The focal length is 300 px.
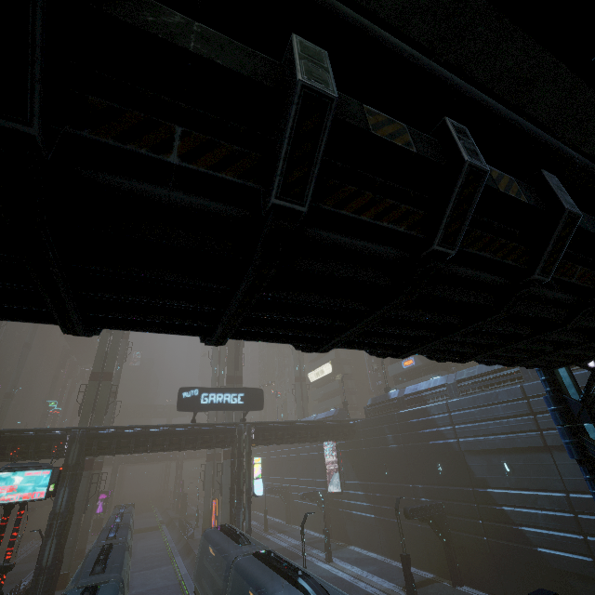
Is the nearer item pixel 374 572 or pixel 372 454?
pixel 374 572

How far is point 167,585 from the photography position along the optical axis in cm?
2852

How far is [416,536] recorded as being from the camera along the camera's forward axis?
25047mm

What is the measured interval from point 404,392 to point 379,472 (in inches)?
341

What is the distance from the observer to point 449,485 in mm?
23312

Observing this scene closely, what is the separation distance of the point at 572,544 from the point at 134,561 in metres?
44.7

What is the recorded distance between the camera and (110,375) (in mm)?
34906

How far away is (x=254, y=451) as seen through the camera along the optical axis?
63375 millimetres

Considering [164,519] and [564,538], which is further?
[164,519]

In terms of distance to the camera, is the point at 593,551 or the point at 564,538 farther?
the point at 564,538

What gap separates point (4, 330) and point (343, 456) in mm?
66380

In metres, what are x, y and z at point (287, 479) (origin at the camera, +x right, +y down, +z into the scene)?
(-1.56, 29.02, 47.50)

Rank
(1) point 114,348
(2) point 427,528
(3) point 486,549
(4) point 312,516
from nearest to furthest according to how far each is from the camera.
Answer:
1. (3) point 486,549
2. (2) point 427,528
3. (1) point 114,348
4. (4) point 312,516

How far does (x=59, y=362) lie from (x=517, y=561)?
310 ft

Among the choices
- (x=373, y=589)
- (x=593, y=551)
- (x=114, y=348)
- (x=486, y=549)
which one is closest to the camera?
(x=593, y=551)

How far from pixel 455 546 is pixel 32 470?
27968 millimetres

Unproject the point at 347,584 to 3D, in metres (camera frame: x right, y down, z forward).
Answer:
(3.80, 21.90, 22.72)

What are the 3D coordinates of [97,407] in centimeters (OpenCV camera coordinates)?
(-2224, 1223, 3303)

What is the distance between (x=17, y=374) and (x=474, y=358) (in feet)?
238

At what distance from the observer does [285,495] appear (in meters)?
45.9

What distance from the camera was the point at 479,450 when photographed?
21.3 m

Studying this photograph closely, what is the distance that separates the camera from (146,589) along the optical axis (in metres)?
27.8

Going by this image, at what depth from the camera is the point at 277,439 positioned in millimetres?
30125
